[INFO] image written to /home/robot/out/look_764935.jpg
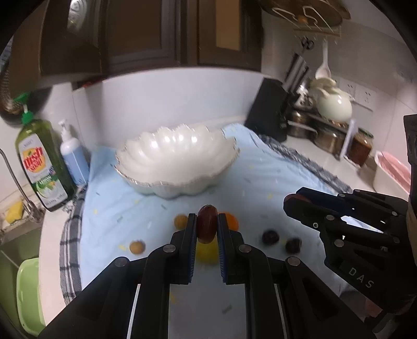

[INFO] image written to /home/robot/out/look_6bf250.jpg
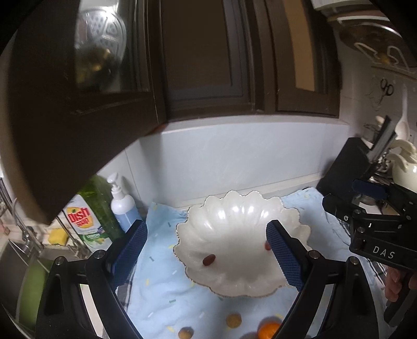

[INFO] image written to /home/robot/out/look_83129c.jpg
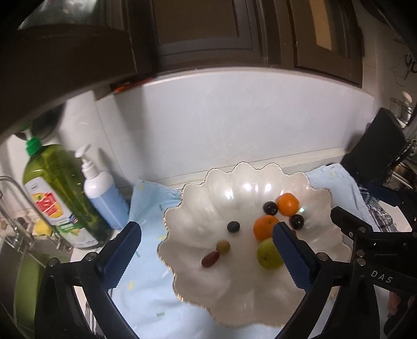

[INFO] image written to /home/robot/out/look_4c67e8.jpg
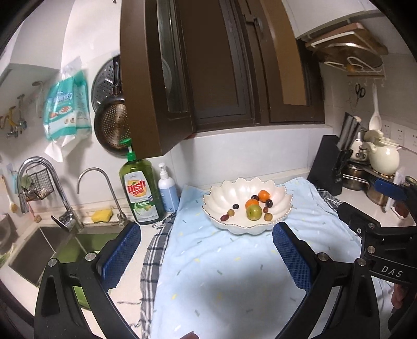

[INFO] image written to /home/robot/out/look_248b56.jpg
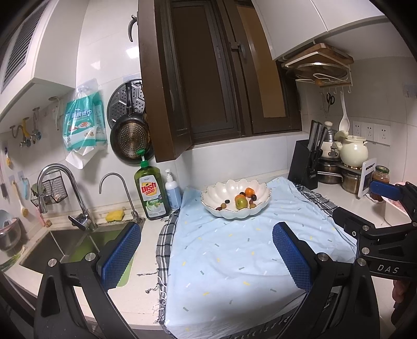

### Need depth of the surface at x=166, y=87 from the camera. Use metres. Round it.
Approx. 0.40m

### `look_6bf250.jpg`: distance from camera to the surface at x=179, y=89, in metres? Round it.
Approx. 0.42m

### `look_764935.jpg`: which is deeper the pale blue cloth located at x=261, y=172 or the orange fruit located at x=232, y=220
The pale blue cloth

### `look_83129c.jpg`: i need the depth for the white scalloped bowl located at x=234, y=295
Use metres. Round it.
Approx. 0.17m

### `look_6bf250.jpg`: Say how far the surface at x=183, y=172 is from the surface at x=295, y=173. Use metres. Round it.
Approx. 0.36m

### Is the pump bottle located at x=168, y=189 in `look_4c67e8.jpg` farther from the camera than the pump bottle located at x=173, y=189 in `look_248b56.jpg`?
No

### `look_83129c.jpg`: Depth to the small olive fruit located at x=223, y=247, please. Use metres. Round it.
Approx. 0.23m

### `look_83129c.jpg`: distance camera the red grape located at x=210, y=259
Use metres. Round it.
Approx. 0.22m

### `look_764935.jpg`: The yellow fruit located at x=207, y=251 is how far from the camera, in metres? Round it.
Approx. 0.19m

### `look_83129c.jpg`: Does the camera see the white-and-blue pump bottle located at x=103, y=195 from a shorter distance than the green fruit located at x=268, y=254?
No

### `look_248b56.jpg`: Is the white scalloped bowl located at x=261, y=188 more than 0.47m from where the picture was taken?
Yes

